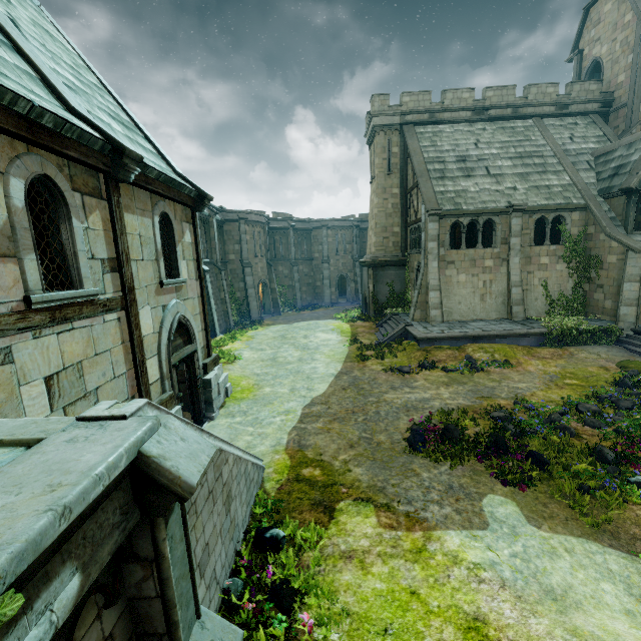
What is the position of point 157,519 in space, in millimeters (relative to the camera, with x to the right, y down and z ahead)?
(-1485, 1814, 2924)

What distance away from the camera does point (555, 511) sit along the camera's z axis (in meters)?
6.53

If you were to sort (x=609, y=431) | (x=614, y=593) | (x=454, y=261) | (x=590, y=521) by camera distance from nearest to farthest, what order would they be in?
(x=614, y=593)
(x=590, y=521)
(x=609, y=431)
(x=454, y=261)

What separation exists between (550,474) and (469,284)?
14.1 metres

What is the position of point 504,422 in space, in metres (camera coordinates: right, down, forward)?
(5.40, 2.99, 9.42)

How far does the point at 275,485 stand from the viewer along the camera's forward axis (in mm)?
7660

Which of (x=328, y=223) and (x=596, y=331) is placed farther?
(x=328, y=223)

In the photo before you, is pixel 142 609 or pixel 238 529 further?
pixel 238 529

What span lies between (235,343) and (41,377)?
1561 cm

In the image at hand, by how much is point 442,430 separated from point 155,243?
30.5 feet

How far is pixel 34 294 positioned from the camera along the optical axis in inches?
191

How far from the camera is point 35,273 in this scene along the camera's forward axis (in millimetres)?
4926

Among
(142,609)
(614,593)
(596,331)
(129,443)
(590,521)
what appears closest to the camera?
(129,443)

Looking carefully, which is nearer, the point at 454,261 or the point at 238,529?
the point at 238,529

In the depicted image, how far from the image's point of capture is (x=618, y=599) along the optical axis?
16.4ft

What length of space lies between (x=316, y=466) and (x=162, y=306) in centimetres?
592

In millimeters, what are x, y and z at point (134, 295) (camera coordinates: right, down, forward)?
(-4243, -560, 7320)

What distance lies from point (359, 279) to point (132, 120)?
107 feet

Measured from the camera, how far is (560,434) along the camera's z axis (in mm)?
8844

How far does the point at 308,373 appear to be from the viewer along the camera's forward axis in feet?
50.4

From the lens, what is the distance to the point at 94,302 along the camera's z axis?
6.14 meters

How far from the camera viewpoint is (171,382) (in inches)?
349

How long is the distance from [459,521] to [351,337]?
15.7 metres
